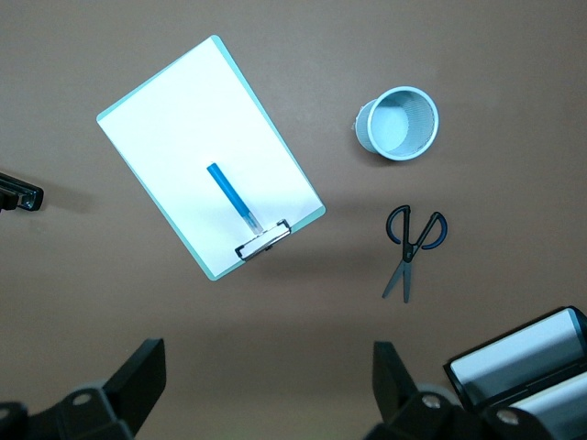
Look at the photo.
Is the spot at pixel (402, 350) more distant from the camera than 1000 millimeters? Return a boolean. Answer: false
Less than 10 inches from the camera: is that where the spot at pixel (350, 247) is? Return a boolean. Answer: false
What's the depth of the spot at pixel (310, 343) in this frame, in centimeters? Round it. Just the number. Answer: 61
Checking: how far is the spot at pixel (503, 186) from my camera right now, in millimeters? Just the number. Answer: 557
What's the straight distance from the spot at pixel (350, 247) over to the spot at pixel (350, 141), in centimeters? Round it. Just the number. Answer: 17
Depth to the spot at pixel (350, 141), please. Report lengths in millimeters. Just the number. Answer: 541
